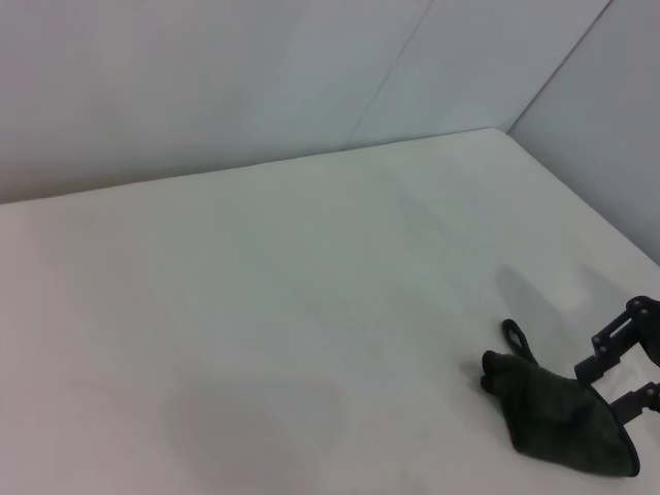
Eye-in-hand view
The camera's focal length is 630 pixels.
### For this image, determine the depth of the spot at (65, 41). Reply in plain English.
The camera is separated from the spot at (65, 41) by 13.6in.

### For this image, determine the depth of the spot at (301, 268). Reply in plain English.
The camera is separated from the spot at (301, 268) by 18.5in.

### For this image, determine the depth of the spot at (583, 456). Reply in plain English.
The camera is separated from the spot at (583, 456) by 17.5in.

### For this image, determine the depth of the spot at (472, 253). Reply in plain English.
The camera is separated from the spot at (472, 253) by 24.0in.

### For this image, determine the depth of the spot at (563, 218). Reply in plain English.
The camera is separated from the spot at (563, 218) by 30.7in.

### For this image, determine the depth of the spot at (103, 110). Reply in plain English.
The camera is separated from the spot at (103, 110) by 15.7in.

